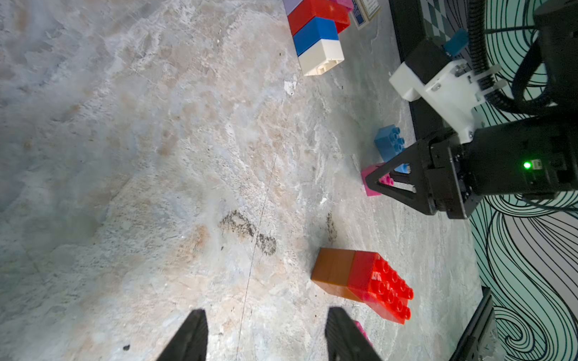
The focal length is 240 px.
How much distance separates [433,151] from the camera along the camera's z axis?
0.779ft

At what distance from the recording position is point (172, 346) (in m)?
0.070

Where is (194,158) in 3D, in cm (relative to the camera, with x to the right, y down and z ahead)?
(-6.8, -1.4, 16.3)

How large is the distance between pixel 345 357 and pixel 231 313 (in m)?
0.117

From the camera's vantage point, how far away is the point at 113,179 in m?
0.128

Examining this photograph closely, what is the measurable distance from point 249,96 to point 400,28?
38.1 cm

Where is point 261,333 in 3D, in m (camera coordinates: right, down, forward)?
(-0.022, 0.111, 0.182)

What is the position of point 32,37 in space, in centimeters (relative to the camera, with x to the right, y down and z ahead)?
(-13.3, -7.0, 11.1)

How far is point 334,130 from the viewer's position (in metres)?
0.281

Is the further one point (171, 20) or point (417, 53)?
point (417, 53)

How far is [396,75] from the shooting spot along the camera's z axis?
0.256 meters

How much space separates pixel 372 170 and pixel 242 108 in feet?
0.597

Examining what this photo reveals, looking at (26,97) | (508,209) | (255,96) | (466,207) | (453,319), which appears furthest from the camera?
(508,209)

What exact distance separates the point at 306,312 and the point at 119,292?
15.2cm

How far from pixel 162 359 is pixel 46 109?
131 millimetres

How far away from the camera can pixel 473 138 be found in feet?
0.784

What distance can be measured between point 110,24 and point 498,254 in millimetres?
849

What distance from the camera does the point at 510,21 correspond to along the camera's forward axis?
0.599 m

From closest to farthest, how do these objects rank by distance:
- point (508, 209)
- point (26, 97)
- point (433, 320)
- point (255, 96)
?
point (26, 97) < point (255, 96) < point (433, 320) < point (508, 209)

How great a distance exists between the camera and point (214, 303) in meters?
0.160

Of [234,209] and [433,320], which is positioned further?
[433,320]

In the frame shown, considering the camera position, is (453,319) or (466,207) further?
(453,319)

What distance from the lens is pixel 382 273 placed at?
19.9 centimetres
